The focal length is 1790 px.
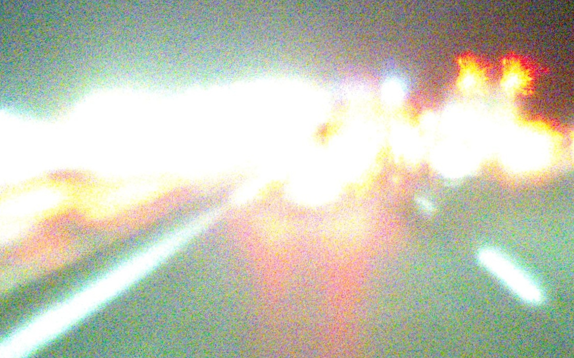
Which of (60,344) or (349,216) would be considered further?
(349,216)

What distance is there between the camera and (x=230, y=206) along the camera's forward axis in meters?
29.6

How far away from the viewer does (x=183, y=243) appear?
2354 cm

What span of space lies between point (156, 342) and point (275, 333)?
0.98 metres

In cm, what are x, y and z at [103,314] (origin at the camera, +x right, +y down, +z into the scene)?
(-150, 110, 1472)

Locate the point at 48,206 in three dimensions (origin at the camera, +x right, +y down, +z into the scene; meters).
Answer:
(-3.92, 0.45, 29.67)

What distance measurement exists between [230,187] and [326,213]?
1642 millimetres

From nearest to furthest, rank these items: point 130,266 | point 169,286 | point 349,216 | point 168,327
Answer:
point 168,327, point 169,286, point 130,266, point 349,216

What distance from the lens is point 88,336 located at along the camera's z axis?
13.5 meters

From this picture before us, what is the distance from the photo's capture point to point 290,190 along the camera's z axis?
29650 mm

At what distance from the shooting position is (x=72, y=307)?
15046 millimetres

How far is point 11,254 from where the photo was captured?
2970 centimetres

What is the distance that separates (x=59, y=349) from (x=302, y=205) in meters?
16.9

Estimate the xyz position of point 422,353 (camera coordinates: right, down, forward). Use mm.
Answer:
(937, 1196, 12360)

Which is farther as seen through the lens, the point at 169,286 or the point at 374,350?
the point at 169,286

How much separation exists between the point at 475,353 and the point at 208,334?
6.51 feet

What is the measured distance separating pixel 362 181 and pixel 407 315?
15469 mm

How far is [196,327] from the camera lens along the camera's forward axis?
14.1 meters

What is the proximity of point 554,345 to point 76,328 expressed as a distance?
12.5 ft

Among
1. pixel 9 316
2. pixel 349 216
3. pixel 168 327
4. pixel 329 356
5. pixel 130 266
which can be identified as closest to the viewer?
pixel 329 356

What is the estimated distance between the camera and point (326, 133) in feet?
96.8

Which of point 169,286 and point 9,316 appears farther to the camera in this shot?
point 169,286

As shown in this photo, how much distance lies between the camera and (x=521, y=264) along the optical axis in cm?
2001
